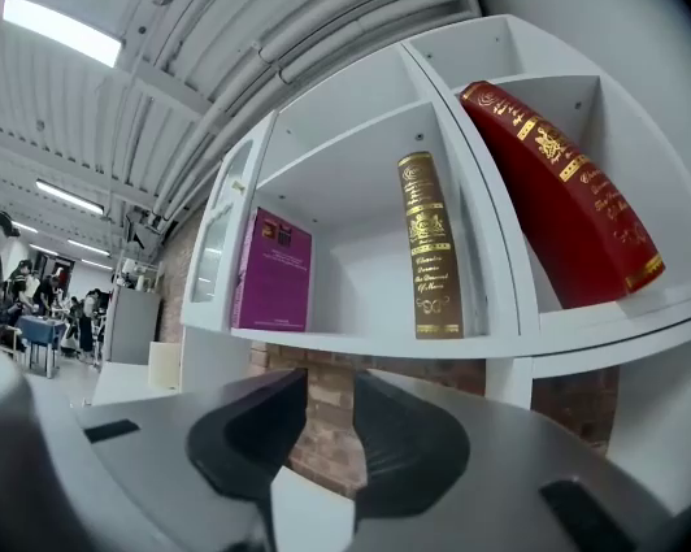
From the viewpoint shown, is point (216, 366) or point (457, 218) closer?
point (457, 218)

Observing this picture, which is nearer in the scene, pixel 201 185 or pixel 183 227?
pixel 201 185

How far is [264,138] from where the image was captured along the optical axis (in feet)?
1.436

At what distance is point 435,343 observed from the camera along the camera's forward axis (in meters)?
0.162

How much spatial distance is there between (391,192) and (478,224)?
0.280 m

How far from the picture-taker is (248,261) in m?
0.332

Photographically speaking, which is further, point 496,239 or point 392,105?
point 392,105

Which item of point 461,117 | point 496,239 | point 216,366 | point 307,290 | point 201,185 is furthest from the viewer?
point 201,185

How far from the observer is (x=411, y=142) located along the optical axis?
289 millimetres

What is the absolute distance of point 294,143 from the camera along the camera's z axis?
54.2cm

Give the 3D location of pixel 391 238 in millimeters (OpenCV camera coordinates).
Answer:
(111, -90, 462)

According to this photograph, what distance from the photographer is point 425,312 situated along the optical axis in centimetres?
18.1

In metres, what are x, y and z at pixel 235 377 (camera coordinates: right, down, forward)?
(-0.365, 0.344, 0.557)

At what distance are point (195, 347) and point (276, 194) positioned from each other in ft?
1.612

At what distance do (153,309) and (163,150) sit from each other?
179.4cm

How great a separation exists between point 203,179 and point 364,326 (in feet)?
6.422

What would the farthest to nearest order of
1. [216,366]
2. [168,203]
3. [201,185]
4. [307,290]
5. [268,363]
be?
[168,203] > [201,185] > [268,363] > [216,366] > [307,290]

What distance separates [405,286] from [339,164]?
282mm

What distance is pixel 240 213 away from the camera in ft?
1.209

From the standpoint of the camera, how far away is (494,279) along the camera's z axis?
0.146 metres

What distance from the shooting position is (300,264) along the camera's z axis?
0.440 metres

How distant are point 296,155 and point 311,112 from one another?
0.142 m

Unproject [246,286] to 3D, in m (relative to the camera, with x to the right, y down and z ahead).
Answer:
(-0.176, 0.018, 0.321)
